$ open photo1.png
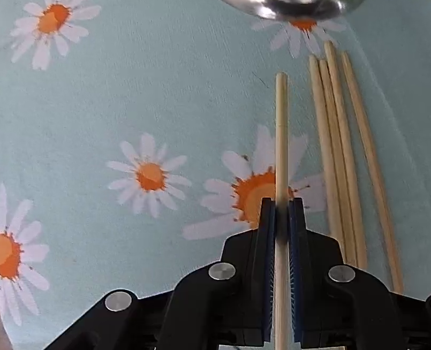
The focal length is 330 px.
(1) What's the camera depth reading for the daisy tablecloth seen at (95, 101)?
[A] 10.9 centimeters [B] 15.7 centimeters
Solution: B
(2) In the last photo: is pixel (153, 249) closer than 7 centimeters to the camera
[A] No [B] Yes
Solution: A
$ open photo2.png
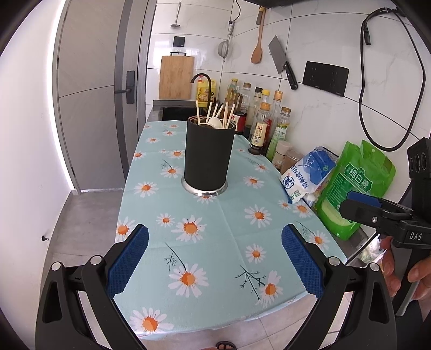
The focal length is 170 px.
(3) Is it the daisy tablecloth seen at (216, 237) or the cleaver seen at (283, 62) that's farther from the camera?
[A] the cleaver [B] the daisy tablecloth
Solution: A
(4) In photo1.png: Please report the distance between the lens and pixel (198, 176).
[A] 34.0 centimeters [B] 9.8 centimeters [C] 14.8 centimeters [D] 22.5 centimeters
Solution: C
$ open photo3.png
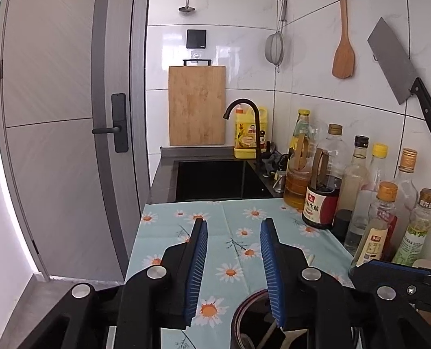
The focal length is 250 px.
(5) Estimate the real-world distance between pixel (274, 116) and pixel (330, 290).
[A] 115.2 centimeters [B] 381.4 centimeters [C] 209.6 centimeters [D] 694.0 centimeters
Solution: A
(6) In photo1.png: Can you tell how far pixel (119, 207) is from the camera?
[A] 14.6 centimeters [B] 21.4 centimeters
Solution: A
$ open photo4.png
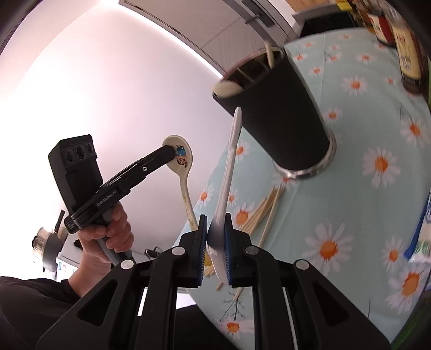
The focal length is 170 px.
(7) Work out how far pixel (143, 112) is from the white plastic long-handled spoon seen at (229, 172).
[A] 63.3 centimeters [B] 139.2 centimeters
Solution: B
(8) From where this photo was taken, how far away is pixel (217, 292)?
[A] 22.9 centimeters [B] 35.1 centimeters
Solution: A
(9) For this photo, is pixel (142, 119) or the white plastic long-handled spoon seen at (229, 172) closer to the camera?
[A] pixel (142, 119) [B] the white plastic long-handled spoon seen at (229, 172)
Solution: B
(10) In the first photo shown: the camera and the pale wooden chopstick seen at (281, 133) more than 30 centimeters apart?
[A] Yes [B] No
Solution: B
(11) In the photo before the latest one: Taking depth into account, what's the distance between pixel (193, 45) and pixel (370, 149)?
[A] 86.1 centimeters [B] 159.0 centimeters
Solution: A
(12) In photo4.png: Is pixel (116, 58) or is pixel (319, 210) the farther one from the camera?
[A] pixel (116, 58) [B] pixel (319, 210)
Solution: A
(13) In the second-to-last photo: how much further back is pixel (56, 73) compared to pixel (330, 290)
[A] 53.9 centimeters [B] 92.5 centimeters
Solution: B
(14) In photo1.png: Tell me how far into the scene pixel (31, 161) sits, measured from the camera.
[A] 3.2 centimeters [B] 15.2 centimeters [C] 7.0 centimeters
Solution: B
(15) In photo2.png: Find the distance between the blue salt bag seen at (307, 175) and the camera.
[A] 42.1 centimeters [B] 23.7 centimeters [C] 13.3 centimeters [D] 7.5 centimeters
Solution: A
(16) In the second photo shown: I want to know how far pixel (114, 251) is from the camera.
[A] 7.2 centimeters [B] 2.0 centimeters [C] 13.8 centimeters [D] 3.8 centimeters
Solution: A
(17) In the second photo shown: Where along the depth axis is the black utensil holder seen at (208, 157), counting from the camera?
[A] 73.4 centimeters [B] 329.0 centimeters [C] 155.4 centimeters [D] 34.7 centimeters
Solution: D
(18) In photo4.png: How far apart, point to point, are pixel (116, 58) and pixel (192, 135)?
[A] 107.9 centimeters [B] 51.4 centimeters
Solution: A
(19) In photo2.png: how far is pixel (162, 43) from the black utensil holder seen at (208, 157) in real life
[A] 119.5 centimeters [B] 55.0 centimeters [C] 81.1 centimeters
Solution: A
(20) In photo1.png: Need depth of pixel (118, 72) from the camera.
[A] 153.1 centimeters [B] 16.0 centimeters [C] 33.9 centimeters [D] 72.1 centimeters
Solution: B
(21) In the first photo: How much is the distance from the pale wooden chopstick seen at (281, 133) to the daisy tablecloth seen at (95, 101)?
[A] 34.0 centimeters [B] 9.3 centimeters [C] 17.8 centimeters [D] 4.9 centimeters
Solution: B
